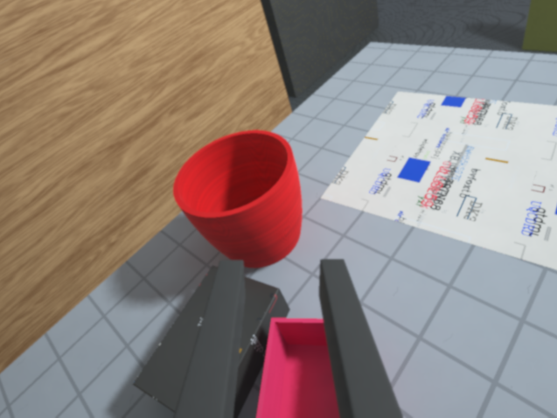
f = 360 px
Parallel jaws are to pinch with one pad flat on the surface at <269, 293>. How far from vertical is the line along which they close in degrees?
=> 1°
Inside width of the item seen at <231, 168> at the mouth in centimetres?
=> 10 centimeters
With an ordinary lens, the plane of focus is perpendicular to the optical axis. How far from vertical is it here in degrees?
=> 45°
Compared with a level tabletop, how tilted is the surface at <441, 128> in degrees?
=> 0°
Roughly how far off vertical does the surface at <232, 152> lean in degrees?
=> 3°
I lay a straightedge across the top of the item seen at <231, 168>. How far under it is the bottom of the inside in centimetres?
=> 9 centimeters
